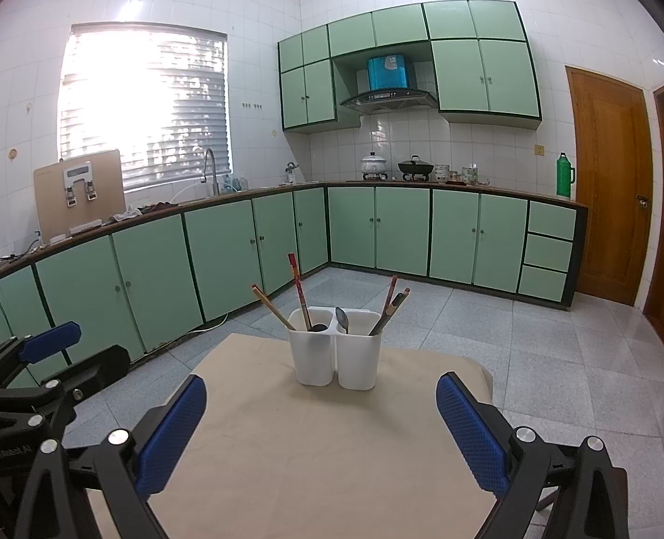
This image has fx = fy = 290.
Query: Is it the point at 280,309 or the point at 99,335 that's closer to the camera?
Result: Closer: the point at 99,335
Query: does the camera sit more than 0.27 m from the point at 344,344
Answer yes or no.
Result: Yes.
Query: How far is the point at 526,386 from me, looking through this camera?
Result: Depth: 1.02 m.
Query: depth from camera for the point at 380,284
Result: Close to 2.26 m.
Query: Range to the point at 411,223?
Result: The point at 411,223 sits about 2.15 m away.
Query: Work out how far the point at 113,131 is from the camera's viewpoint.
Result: The depth is 1.33 m.
